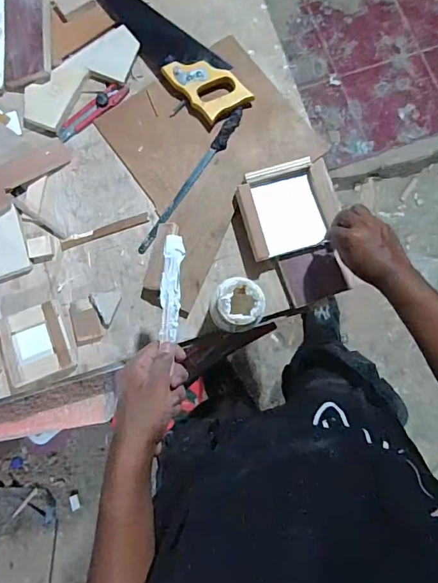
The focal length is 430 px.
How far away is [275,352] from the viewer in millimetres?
1426

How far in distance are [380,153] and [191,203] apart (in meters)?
0.945

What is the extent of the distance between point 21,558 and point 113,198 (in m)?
1.147

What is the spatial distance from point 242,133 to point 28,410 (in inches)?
24.47

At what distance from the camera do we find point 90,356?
713 millimetres

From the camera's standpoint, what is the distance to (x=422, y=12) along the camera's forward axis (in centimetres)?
138.8

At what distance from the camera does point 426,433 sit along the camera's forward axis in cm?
139.3

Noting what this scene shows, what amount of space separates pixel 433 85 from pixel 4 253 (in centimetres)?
137.7

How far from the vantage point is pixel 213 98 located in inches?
29.21

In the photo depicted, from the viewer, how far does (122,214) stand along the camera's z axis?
2.425 ft

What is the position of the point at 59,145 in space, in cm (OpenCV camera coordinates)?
(-28.5, -26.3, 74.3)

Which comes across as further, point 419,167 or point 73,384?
point 419,167

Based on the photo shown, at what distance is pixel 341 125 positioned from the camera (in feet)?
4.493

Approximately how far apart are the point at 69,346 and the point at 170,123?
0.425 metres

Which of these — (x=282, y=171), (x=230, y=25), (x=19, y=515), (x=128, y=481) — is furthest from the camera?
(x=19, y=515)

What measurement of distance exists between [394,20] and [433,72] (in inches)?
8.80

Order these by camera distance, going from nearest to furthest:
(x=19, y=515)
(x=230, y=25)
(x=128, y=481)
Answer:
(x=128, y=481) < (x=230, y=25) < (x=19, y=515)

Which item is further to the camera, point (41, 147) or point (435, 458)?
point (435, 458)

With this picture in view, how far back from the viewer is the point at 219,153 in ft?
2.419

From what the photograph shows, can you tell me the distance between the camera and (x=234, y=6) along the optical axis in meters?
0.780

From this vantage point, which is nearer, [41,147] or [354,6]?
[41,147]

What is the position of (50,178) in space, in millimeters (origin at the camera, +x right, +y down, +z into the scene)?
(-298, -201, 737)

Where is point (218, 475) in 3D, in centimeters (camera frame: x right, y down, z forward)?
(-0.2, 23.9, 59.4)
